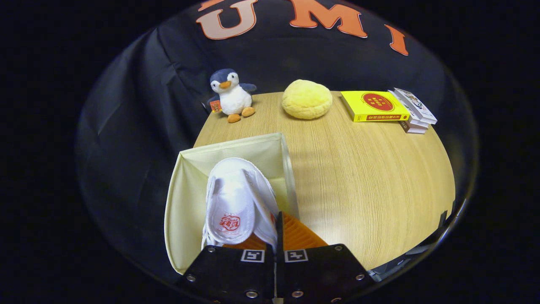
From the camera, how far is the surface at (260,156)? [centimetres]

24 cm.

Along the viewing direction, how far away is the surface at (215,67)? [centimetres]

54 cm.

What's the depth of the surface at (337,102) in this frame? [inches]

19 in.

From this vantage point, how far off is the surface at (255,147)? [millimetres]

225 mm.

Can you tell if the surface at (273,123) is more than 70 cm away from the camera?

No.

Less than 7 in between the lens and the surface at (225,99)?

No.

